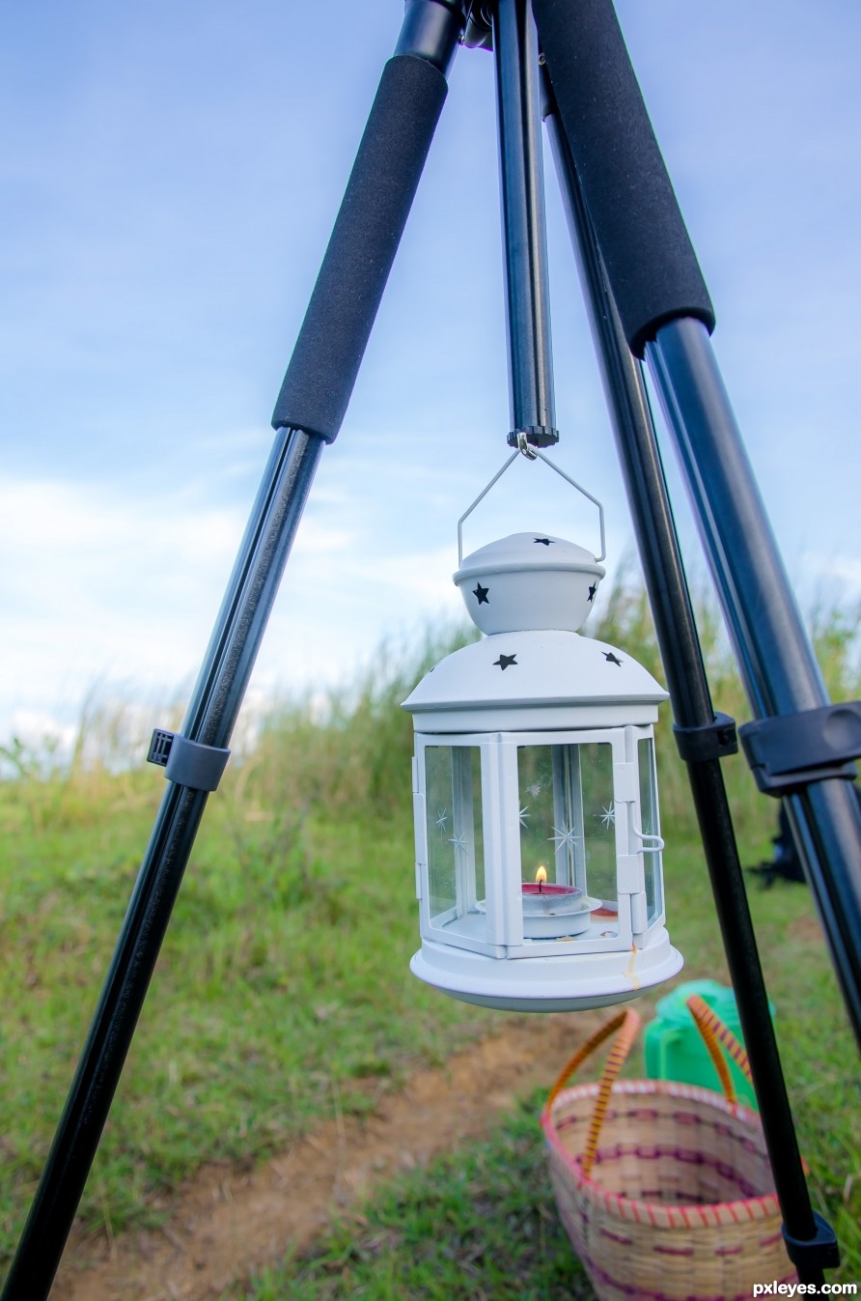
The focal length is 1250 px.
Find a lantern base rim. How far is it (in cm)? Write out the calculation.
Pixel: (547, 975)
Endpoints: (420, 978), (680, 968)
Size in pixels = sqrt((680 - 420)**2 + (978 - 968)**2) = 260 px
Actual size ~ 11.3 cm
Distance from the camera = focal length * actual size / size in pixels = 1250 * 11.3 / 260 = 54.3 cm
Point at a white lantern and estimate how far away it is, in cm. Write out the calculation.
Pixel: (536, 795)
Endpoints: (524, 533), (547, 1009)
Size in pixels = sqrt((547 - 524)**2 + (1009 - 533)**2) = 477 px
Actual size ~ 21.8 cm
Distance from the camera = focal length * actual size / size in pixels = 1250 * 21.8 / 477 = 57.1 cm
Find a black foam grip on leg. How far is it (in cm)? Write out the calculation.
Pixel: (360, 247)
Endpoints: (306, 430), (423, 60)
Size in pixels = sqrt((423 - 306)**2 + (430 - 60)**2) = 388 px
Actual size ~ 18.2 cm
Distance from the camera = focal length * actual size / size in pixels = 1250 * 18.2 / 388 = 58.6 cm
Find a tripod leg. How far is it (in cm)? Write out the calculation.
Pixel: (692, 691)
Endpoints: (556, 117), (811, 1274)
Size in pixels = sqrt((811 - 556)**2 + (1274 - 117)**2) = 1185 px
Actual size ~ 58.7 cm
Distance from the camera = focal length * actual size / size in pixels = 1250 * 58.7 / 1185 = 61.9 cm
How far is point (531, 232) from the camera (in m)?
0.599
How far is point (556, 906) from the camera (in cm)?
57.7
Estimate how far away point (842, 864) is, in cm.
40.7
